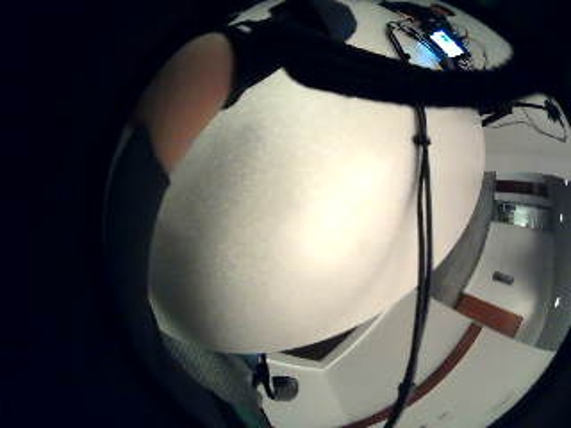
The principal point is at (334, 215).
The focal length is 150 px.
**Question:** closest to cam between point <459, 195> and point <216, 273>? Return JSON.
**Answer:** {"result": "point <216, 273>"}

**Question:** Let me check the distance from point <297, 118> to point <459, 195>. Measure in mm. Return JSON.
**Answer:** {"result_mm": 211}

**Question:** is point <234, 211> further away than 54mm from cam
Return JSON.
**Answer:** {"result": true}

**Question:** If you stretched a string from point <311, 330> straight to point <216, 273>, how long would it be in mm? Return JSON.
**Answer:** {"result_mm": 81}

